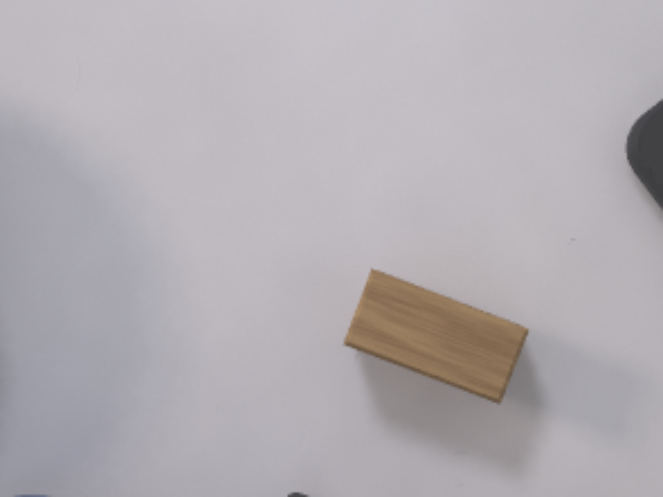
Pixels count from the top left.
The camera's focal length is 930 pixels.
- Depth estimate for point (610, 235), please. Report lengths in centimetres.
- Approx. 22.7 centimetres
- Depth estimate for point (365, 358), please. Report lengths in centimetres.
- Approx. 23.2 centimetres
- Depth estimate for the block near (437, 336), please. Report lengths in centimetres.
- Approx. 20.5 centimetres
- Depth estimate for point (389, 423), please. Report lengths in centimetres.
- Approx. 23.1 centimetres
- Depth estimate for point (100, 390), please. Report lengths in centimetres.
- Approx. 23.9 centimetres
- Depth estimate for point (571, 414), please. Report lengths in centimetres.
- Approx. 22.6 centimetres
